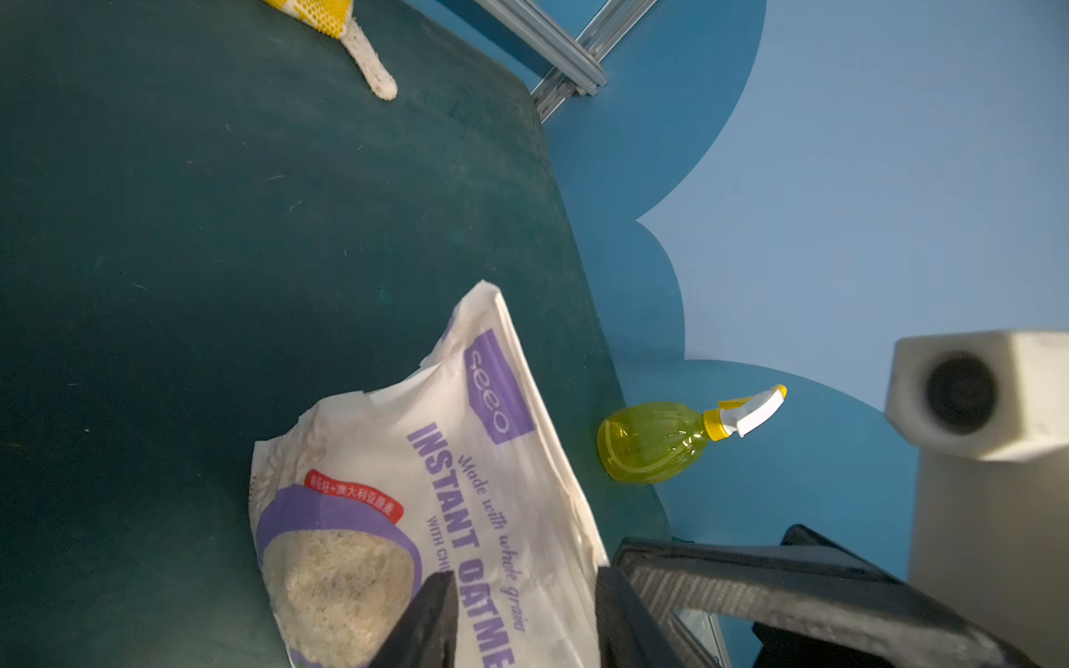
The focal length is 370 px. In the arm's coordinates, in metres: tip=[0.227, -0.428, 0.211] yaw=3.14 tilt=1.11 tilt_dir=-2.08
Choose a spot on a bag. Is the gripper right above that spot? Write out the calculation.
Bag: pixel (417, 479)
Spot straight below the gripper: (405, 562)
Gap right in the picture: about -0.005 m (measured in the arm's xy plane; from this camera angle, the point appears right of the landing spot)
Gap up in the picture: about 0.026 m
Picture right, in the arm's axes = (cos(yaw), sin(yaw)) = (cos(3.14), sin(3.14)) = (-1.000, 0.002)
Picture up, in the arm's axes = (-sin(yaw), cos(yaw)) = (-0.002, -1.000)
Move = gap right * picture right + gap up * picture up = -0.005 * (-1.000, 0.002) + 0.026 * (-0.002, -1.000) = (0.005, -0.026) m
Goal = tip + move = (0.227, -0.428) + (0.005, -0.026) = (0.232, -0.454) m
Length of the move = sqrt(0.005^2 + (-0.026)^2) = 0.026 m
Lined up (within 0.02 m)? 0.026 >= 0.02, so no
